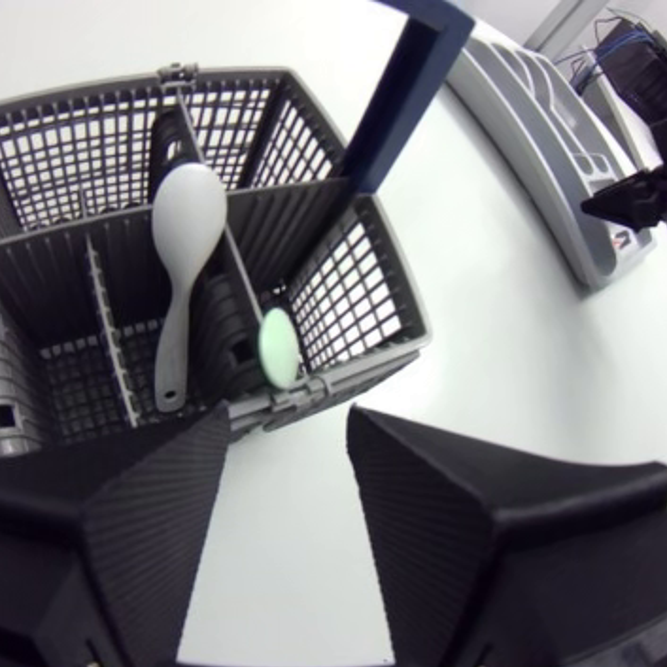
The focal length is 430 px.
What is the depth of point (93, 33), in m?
0.325
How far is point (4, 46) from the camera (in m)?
0.291
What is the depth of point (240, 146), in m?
0.232
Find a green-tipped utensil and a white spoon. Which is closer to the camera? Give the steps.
Green-tipped utensil: pixel (273, 344), depth ≈ 12.0 cm
White spoon: pixel (184, 235), depth ≈ 14.3 cm
Comparison: 12.0 < 14.3
Closer: green-tipped utensil
